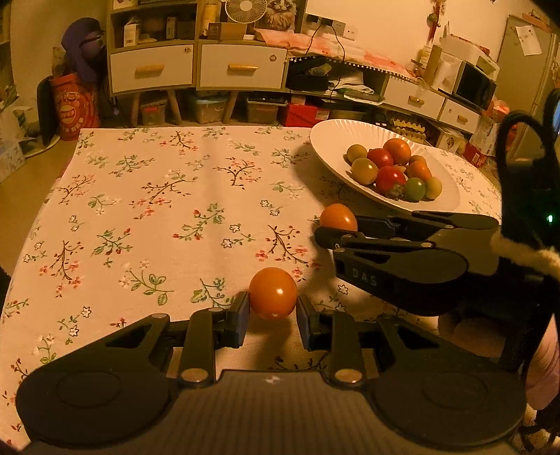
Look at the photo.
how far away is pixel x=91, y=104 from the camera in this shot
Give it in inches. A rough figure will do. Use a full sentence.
The camera sees pixel x=91, y=104 at a depth of 35 in.
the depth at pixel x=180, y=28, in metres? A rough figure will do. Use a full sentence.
The camera is separated from pixel x=180, y=28 by 0.80 m.
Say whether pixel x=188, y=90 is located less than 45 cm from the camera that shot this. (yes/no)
No
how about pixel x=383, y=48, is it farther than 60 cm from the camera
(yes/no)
Yes
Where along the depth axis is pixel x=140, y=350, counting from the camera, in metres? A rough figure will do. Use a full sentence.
From the viewpoint of this photo, pixel x=140, y=350 is 0.07 m away.
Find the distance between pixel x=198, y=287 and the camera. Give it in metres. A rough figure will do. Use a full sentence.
Along the camera's viewing axis, pixel x=198, y=287 is 0.18 m out.
